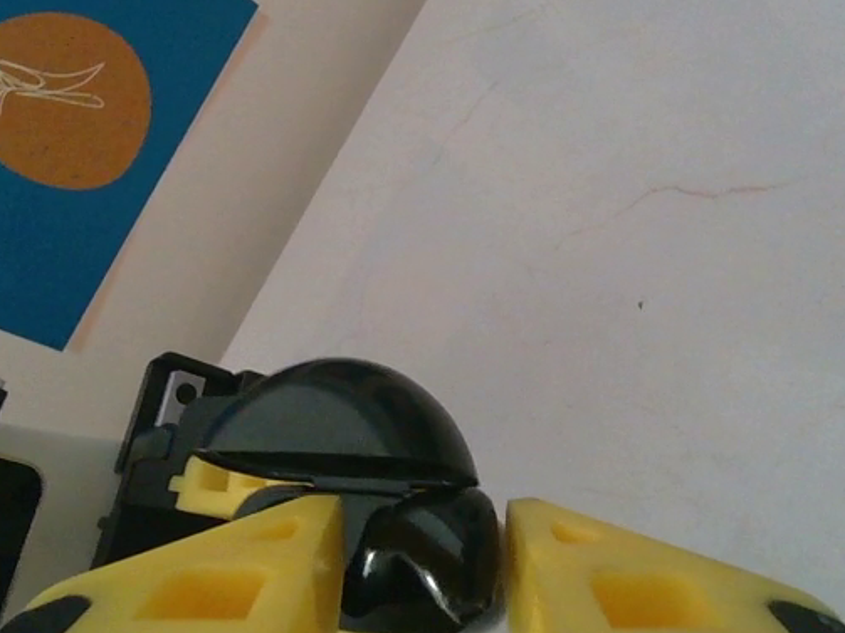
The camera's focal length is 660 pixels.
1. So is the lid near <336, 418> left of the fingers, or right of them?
left
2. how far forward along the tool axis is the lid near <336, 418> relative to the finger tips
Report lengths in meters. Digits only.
0.007
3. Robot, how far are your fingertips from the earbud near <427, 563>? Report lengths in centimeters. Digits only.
0.5
